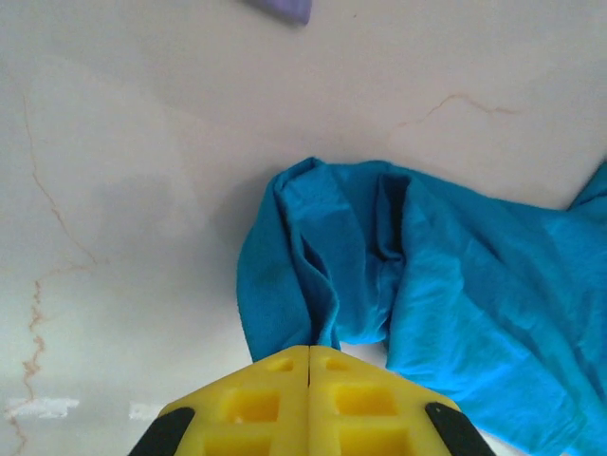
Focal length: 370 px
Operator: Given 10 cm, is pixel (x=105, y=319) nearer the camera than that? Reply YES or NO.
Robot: NO
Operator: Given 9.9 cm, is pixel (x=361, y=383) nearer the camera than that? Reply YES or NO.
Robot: YES
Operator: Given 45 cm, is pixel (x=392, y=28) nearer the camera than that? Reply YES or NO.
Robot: YES
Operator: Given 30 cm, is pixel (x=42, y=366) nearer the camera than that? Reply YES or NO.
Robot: YES
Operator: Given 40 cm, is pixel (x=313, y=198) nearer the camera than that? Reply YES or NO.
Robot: YES
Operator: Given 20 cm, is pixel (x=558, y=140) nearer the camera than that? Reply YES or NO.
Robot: NO
